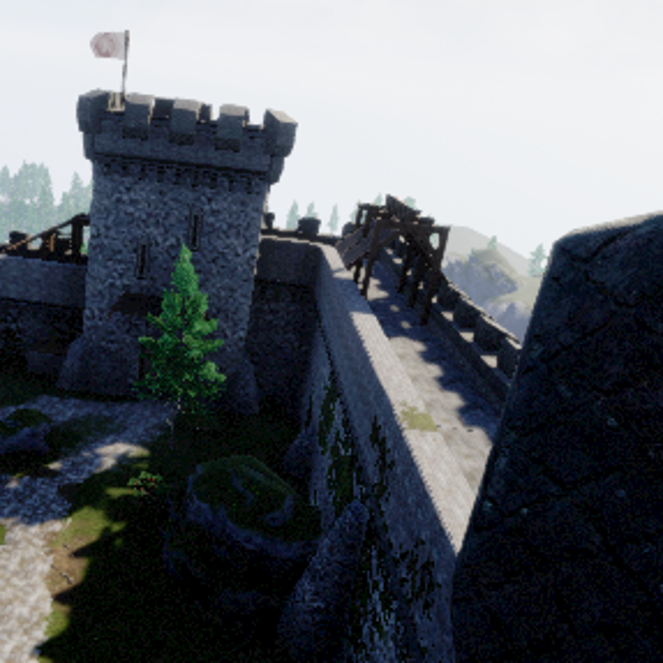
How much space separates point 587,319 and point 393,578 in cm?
1642

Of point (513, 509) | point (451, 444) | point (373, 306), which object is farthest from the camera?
point (373, 306)

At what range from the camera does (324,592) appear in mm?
24062

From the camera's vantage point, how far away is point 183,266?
115ft

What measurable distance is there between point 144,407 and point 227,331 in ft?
22.3

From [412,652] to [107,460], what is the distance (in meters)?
23.5

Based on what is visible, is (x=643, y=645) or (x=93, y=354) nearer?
(x=643, y=645)

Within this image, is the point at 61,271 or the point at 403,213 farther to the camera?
the point at 61,271

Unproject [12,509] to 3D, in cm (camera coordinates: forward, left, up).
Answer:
(2931, 1368, -763)

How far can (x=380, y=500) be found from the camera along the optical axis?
19.8 metres

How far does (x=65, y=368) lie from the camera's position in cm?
4338

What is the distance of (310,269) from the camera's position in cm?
4603

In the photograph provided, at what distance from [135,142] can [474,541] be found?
135 feet

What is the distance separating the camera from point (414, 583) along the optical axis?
51.0 ft

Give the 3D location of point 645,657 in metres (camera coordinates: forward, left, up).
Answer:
(2.07, -0.80, -0.86)

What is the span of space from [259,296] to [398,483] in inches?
1171

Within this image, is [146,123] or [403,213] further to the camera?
[146,123]

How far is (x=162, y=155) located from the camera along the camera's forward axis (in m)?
40.7

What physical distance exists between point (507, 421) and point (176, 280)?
3364 cm

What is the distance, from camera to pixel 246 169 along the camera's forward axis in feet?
136

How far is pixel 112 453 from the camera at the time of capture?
35965 millimetres

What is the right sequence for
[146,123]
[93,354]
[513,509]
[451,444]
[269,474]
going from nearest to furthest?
[513,509] < [451,444] < [269,474] < [146,123] < [93,354]

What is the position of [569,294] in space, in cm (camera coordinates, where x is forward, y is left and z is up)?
(213, -60, 9)
